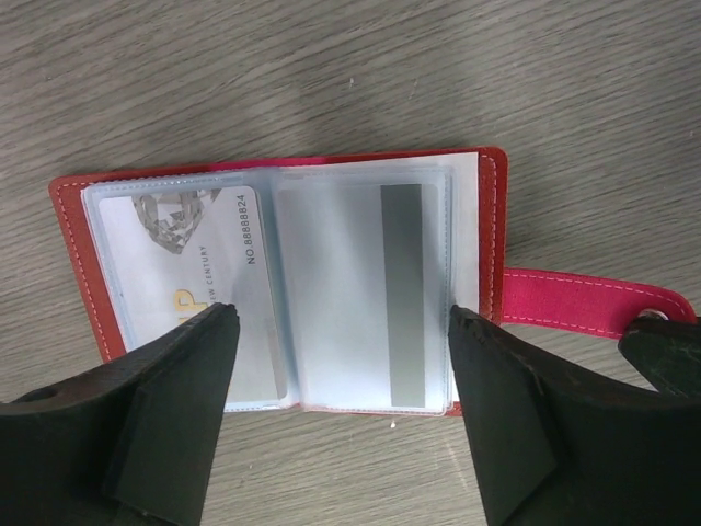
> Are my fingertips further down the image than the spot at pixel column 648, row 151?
Yes.
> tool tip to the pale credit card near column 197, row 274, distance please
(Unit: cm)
The fingertips are 5.4 centimeters from the pale credit card near column 197, row 274.
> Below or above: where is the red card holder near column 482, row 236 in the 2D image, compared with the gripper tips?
In the 2D image, the red card holder near column 482, row 236 is above the gripper tips.
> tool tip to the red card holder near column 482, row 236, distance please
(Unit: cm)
The fingertips are 5.5 centimeters from the red card holder near column 482, row 236.
